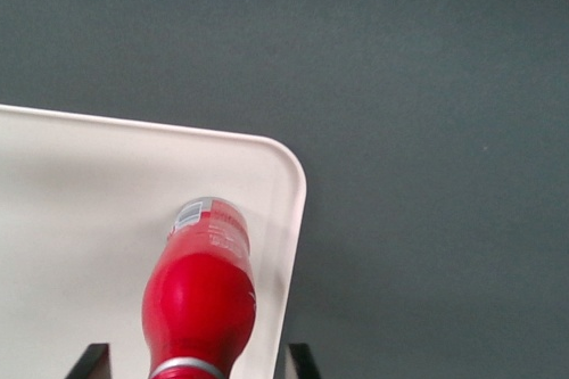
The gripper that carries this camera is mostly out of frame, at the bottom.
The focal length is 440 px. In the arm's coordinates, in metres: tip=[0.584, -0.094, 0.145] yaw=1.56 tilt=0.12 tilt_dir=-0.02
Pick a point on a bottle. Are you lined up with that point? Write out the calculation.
Bottle: pixel (198, 307)
Where the gripper would land: (192, 361)
Error right in the picture ~ 0.003 m
Error up in the picture ~ 0.019 m
Picture right, in the arm's axes = (cos(yaw), sin(yaw)) = (cos(1.56), sin(1.56)) = (0.011, 1.000)
Picture up, in the arm's axes = (-sin(yaw), cos(yaw)) = (-1.000, 0.011)
Move = error right * picture right + error up * picture up = 0.003 * (0.011, 1.000) + 0.019 * (-1.000, 0.011) = (-0.019, 0.003) m
New position = tip + move = (0.584, -0.094) + (-0.019, 0.003) = (0.565, -0.091) m
Length of the move = sqrt((-0.019)**2 + 0.003**2) = 0.019 m
Lined up (within 0.02 m)? 0.019 < 0.02, so yes
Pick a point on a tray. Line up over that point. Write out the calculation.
Tray: pixel (11, 227)
Where the gripper would land: (192, 361)
Error right in the picture ~ -0.131 m
Error up in the picture ~ 0.010 m
Picture right, in the arm's axes = (cos(yaw), sin(yaw)) = (cos(1.56), sin(1.56)) = (0.011, 1.000)
Picture up, in the arm's axes = (-sin(yaw), cos(yaw)) = (-1.000, 0.011)
Move = error right * picture right + error up * picture up = -0.131 * (0.011, 1.000) + 0.010 * (-1.000, 0.011) = (-0.011, -0.131) m
New position = tip + move = (0.584, -0.094) + (-0.011, -0.131) = (0.573, -0.225) m
Length of the move = sqrt((-0.011)**2 + (-0.131)**2) = 0.131 m
Lined up before moving (within 0.02 m)? 0.131 >= 0.02, so no
